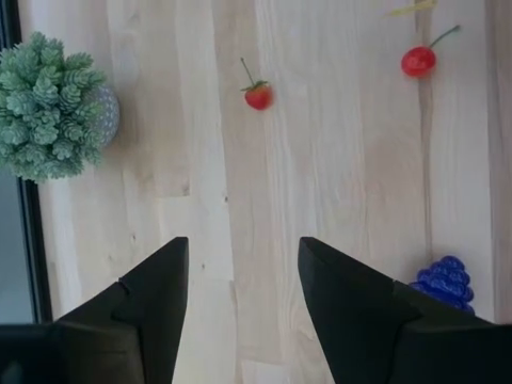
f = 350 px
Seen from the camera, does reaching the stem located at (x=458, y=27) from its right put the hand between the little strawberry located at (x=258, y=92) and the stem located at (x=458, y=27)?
No.
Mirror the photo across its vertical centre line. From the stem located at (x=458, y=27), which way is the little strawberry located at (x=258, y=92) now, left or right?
Right.
